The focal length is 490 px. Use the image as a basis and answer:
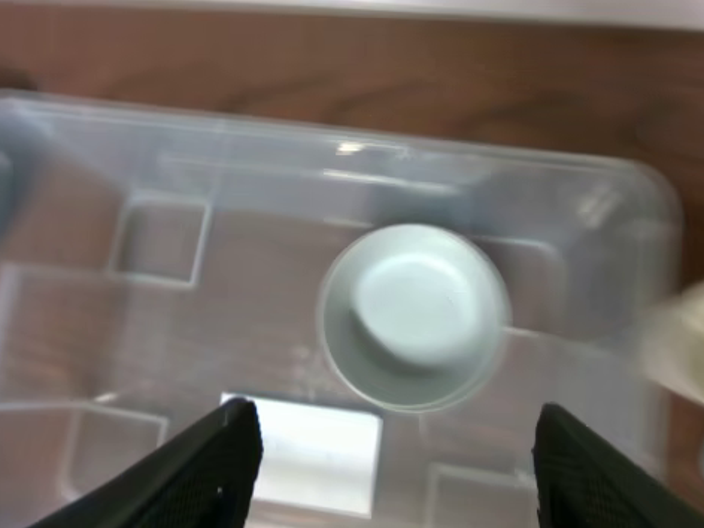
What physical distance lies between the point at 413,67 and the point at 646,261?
256mm

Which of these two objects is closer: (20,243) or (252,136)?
(252,136)

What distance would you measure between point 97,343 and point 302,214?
0.193 metres

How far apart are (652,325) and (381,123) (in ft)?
0.842

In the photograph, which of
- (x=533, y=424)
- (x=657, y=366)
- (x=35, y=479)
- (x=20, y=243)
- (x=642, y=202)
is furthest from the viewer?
(x=20, y=243)

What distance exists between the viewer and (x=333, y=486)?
349 millimetres

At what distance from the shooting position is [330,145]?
25.4cm

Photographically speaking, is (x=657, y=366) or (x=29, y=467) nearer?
(x=657, y=366)

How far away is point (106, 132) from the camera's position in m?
0.298

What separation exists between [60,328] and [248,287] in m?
0.158

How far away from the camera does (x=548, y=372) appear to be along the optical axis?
1.120 feet

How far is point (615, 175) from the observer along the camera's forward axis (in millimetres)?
228

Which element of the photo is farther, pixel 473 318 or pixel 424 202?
pixel 473 318

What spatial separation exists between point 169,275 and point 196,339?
0.185ft

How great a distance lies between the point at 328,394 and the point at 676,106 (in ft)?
1.150

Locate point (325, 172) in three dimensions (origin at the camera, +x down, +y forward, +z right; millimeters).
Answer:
(-55, 290, -15)

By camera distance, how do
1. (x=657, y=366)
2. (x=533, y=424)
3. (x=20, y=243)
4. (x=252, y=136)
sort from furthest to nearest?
1. (x=20, y=243)
2. (x=533, y=424)
3. (x=657, y=366)
4. (x=252, y=136)

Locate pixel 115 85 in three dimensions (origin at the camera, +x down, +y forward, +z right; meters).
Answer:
(-0.155, 0.436, -0.204)

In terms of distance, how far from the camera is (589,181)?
24.2cm

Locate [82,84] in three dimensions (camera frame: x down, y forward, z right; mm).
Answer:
(-158, 441, -235)

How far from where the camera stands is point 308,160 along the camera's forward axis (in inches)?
10.92

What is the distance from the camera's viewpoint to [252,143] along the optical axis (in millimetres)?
272

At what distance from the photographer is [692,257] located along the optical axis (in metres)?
0.339
